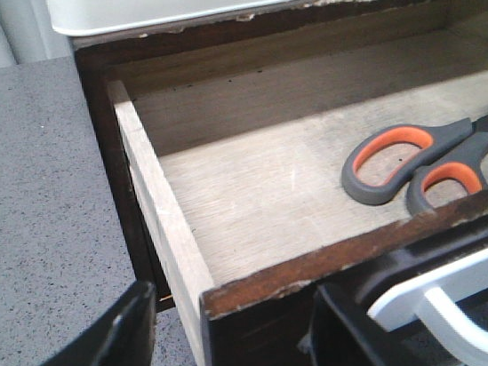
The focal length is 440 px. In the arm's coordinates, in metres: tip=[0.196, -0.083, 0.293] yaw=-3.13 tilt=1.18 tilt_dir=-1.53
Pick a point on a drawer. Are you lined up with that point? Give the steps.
Drawer: pixel (240, 131)
Where the gripper would land if lowered vertically: (232, 312)
Gap right in the picture ≈ 0.002 m
Gap up in the picture ≈ 0.169 m
Picture right, in the arm's axes = (cos(yaw), sin(yaw)) = (cos(-3.13), sin(-3.13)) = (-1.000, -0.012)
Picture up, in the arm's axes = (-sin(yaw), cos(yaw)) = (0.012, -1.000)
Move = gap right × picture right + gap up × picture up = 0.002 × (-1.000, -0.012) + 0.169 × (0.012, -1.000) = (0.000, -0.169) m
New position = tip + move = (0.196, -0.083) + (0.000, -0.169) = (0.196, -0.252) m
Length of the move = √(0.000² + (-0.169)²) = 0.169 m
Lined up (within 0.02 m)? 0.169 ≥ 0.02, so no
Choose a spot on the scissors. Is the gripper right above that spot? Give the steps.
Scissors: pixel (453, 148)
Where the gripper would land if lowered vertically: (232, 312)
Gap right in the picture ≈ 0.130 m
Gap up in the picture ≈ 0.148 m
Picture right, in the arm's axes = (cos(yaw), sin(yaw)) = (cos(-3.13), sin(-3.13)) = (-1.000, -0.012)
Picture up, in the arm's axes = (-sin(yaw), cos(yaw)) = (0.012, -1.000)
Move = gap right × picture right + gap up × picture up = 0.130 × (-1.000, -0.012) + 0.148 × (0.012, -1.000) = (-0.128, -0.150) m
New position = tip + move = (0.196, -0.083) + (-0.128, -0.150) = (0.068, -0.233) m
Length of the move = √((-0.128)² + (-0.150)²) = 0.197 m
Lined up (within 0.02 m)? 0.197 ≥ 0.02, so no
